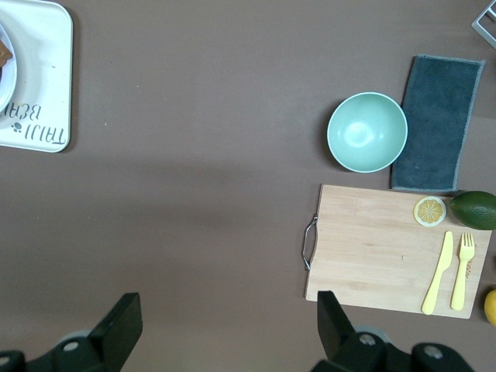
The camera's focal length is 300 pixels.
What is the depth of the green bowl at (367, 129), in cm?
50.6
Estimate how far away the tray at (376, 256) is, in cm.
60.3
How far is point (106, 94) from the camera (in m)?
0.560
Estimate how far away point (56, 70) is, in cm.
55.5
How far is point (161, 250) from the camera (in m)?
0.607
